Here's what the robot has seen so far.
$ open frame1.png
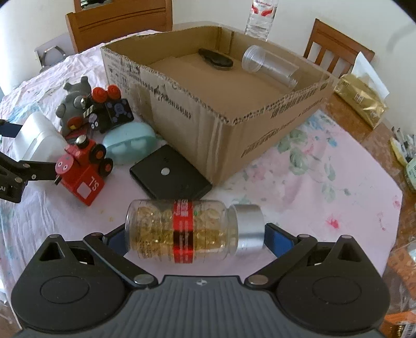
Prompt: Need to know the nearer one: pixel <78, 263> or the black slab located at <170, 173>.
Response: Pixel <78, 263>.

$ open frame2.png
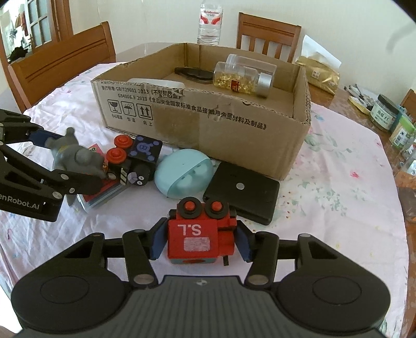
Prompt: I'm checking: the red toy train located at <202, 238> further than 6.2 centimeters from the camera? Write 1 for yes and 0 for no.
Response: 1

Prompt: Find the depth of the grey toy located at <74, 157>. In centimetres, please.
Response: About 14.4 centimeters.

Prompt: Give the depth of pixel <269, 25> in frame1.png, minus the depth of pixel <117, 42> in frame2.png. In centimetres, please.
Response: -89.5 centimeters.

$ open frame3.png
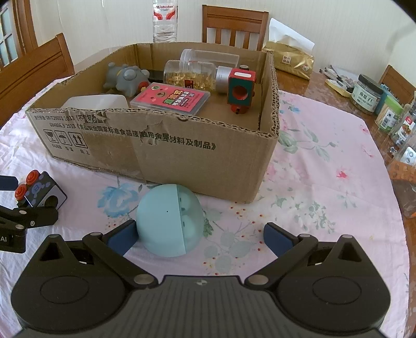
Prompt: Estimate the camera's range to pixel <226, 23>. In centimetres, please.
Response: About 84.0 centimeters.

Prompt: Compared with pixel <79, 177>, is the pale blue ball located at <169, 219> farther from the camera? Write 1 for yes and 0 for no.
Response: 0

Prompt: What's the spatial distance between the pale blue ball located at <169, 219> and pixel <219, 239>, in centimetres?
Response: About 4.7 centimeters.

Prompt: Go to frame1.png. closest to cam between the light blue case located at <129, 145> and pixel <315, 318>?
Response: Pixel <315, 318>.

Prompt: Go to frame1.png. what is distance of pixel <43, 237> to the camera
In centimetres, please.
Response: About 13.4 centimeters.

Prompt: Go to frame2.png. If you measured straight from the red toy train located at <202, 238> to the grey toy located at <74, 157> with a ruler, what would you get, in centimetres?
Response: About 12.8 centimeters.

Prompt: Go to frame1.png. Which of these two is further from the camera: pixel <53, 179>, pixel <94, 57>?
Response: Pixel <94, 57>.

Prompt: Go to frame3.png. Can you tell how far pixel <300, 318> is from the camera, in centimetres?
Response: About 3.5 centimeters.

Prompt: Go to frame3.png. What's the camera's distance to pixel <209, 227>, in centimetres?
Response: About 15.1 centimeters.

